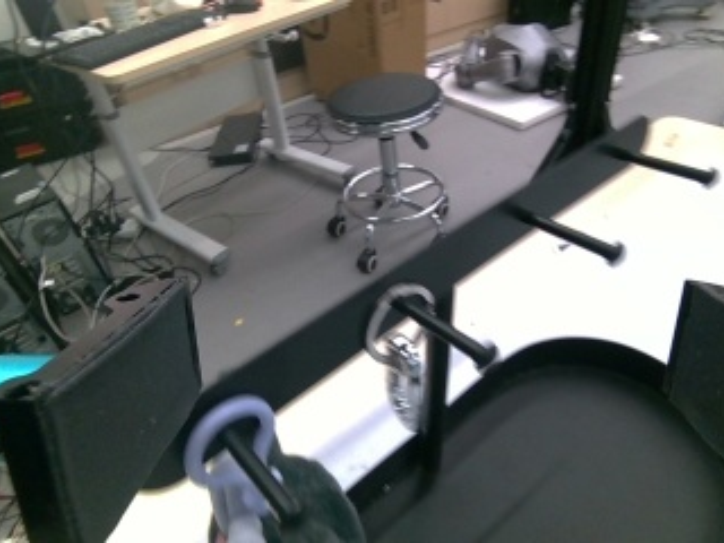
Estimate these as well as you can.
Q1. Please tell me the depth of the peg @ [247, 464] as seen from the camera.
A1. Approximately 0.12 m

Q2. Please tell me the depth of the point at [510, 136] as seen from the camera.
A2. Approximately 2.01 m

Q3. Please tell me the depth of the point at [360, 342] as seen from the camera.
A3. Approximately 0.16 m

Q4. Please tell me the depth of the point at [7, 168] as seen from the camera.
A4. Approximately 2.20 m

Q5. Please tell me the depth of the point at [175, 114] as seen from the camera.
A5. Approximately 1.62 m

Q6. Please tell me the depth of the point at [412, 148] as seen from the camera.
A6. Approximately 2.02 m

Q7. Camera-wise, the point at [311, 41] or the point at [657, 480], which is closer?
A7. The point at [657, 480]

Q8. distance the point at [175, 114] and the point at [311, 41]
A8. Approximately 0.90 m

